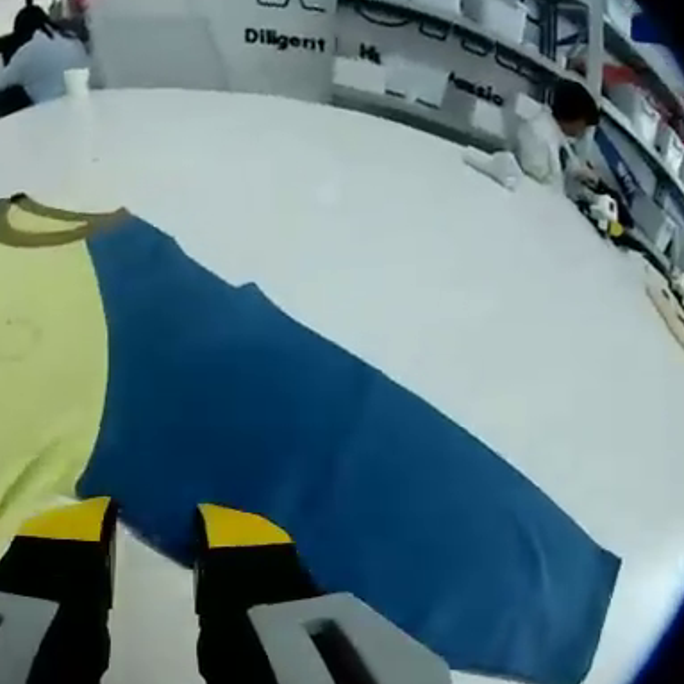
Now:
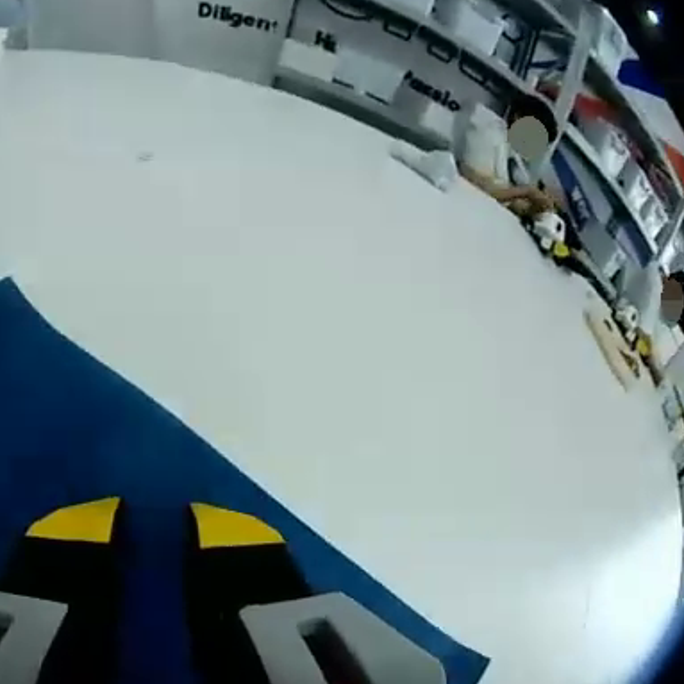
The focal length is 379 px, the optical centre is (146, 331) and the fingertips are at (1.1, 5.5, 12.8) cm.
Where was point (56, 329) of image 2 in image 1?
[300, 323]
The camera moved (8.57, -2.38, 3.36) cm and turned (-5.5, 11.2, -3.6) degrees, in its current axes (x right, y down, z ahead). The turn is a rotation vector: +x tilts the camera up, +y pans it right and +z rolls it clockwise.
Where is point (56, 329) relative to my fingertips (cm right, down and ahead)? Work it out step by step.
In image 1: (300, 323)
Lens distortion: small
Corrected for the turn = (300, 323) rotated by (5.5, -11.2, 3.6) degrees = (221, 295)
Shift in x = 221 - 56 = 165 px
Pixels from centre = 221 - 146 = 75 px
Depth = (focal length * move right - pixels from centre * move ahead) / shift = (379 * 8.57 - 75 * 3.36) / 165 = (3248.03 - 252) / 165 = 2996.03 / 165 = 18.2 cm
Right of the camera = (x - centre x) * depth / focal length = (56 - 146) * 18.2 / 379 = -4.3 cm
Down from the camera = (y - centre y) * depth / focal length = (329 - 331) * 18.2 / 379 = -0.1 cm
From the fingertips = (right, down, depth) - fingertips = (-4.3, -0.1, 18.2) - (1.1, 5.5, 12.8) = (-5.4, -5.6, 5.4) cm
Between the fingers? no
